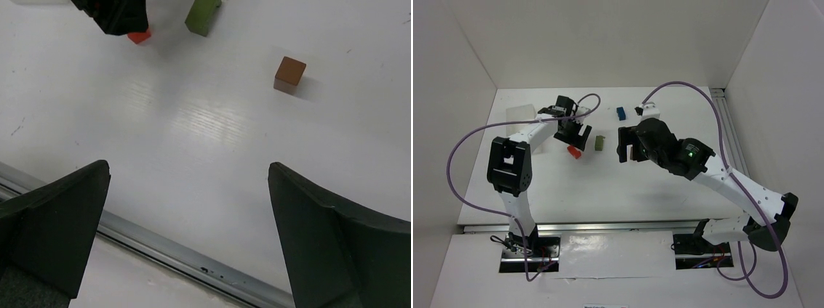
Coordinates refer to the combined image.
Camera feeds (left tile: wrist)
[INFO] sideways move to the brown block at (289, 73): Right 0.117 m
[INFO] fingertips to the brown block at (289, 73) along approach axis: 0.199 m
